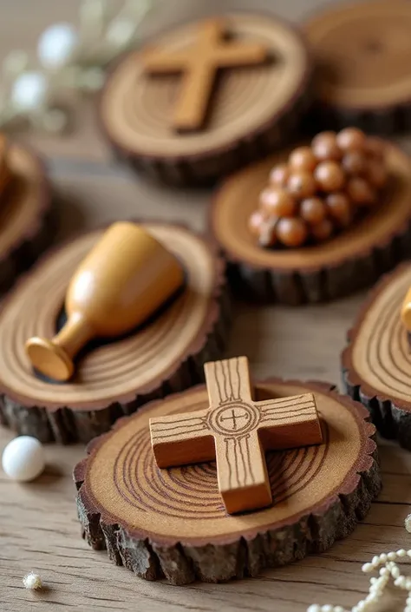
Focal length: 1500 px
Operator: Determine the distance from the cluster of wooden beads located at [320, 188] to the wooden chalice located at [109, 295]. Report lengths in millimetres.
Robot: Roughly 69 mm in a straight line.
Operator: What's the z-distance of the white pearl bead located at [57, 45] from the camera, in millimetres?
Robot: The depth is 518 mm.
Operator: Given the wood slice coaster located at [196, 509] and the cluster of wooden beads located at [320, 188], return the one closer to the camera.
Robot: The wood slice coaster, it seems.
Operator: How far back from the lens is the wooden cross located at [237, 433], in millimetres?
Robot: About 364 mm.
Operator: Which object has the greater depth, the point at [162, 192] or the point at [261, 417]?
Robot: I think the point at [162, 192].
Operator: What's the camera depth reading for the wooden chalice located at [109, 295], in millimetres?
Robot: 404 mm from the camera.
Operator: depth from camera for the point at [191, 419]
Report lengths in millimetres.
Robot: The point at [191, 419] sits about 368 mm away.
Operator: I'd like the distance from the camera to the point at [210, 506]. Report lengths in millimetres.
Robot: 358 mm.
